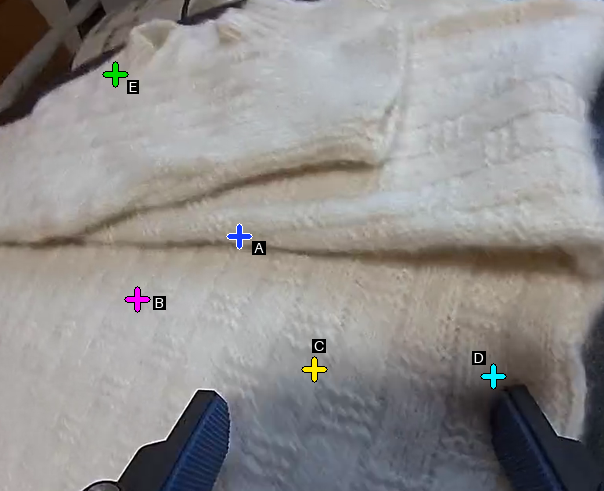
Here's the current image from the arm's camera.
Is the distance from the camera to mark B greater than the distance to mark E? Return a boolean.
False
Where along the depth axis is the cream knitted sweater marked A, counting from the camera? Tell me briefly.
17.4 cm or so.
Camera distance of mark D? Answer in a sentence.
The depth is 11.2 cm.
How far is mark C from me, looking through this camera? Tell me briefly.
Close to 13.5 cm.
